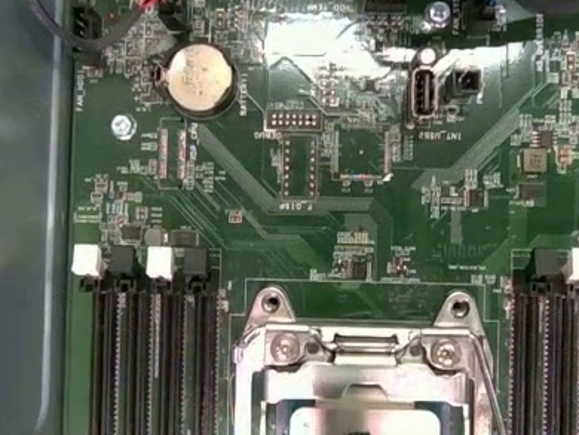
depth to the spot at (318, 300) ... 6.9 inches
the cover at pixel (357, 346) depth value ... 6.7 inches
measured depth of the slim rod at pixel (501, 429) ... 6.6 inches
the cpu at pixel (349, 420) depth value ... 6.5 inches
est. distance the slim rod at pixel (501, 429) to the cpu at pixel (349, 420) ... 1.8 inches
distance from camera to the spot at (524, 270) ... 6.7 inches
